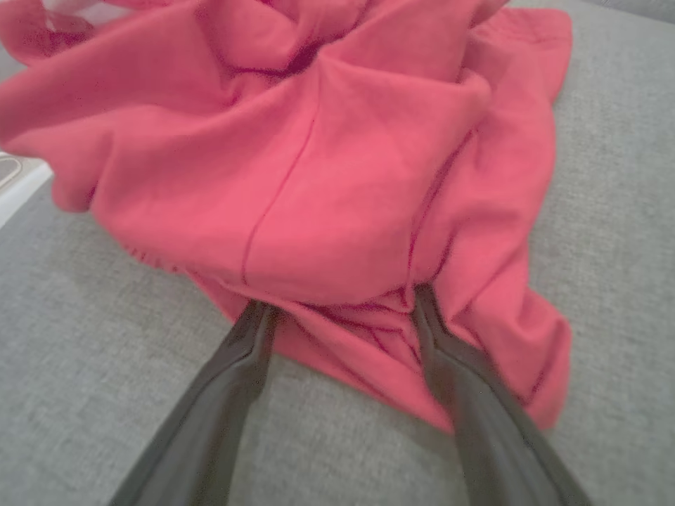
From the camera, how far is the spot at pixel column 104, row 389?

About 3 inches.

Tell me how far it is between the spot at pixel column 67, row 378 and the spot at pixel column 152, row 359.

About 1 inch.

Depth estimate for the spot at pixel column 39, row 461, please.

About 3 inches.

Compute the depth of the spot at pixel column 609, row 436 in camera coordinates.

About 3 inches.

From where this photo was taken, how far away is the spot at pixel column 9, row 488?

About 3 inches.

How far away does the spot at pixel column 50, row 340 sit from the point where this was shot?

About 4 inches.

